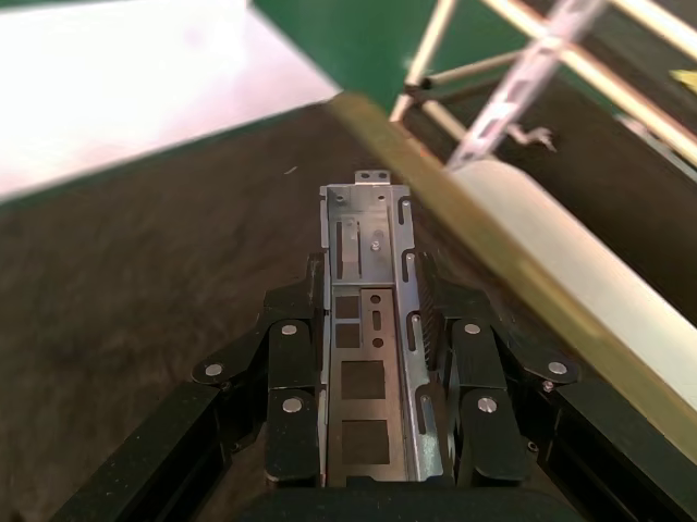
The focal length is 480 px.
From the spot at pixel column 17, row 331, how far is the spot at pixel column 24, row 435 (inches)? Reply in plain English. The spot at pixel column 17, row 331 and the spot at pixel column 24, row 435 are 2.2 inches apart.
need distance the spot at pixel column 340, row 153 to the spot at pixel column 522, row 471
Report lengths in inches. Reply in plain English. The actual distance between the spot at pixel column 340, row 153 and the spot at pixel column 522, row 471 is close to 13.0 inches.
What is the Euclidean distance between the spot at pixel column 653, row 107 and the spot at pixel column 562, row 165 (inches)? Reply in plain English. The 3D distance between the spot at pixel column 653, row 107 and the spot at pixel column 562, row 165 comes to 18.7 inches.
